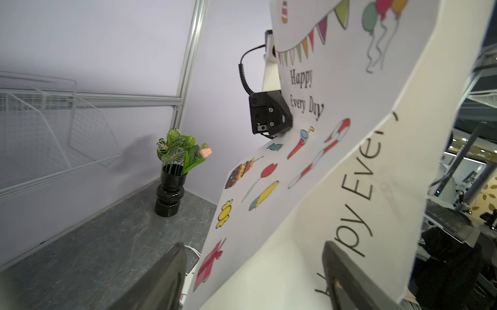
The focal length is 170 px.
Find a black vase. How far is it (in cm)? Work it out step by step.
Location: (169, 188)
Edge pixels: (163, 216), (177, 164)
Size in the image = √((177 - 163)² + (216 - 164)²) = 54 px
Actual size ≈ 19.9 cm
Depth = focal length × actual size / size in the image = 170 × 19.9 / 54 = 62.6 cm
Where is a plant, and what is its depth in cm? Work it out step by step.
Location: (178, 150)
Edge pixels: (170, 164), (192, 136)
Size in the image = √((192 - 170)² + (164 - 136)²) = 36 px
Actual size ≈ 13.2 cm
Depth = focal length × actual size / size in the image = 170 × 13.2 / 36 = 62.3 cm
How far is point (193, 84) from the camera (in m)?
0.806
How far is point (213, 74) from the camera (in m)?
0.778
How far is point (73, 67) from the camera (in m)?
0.407
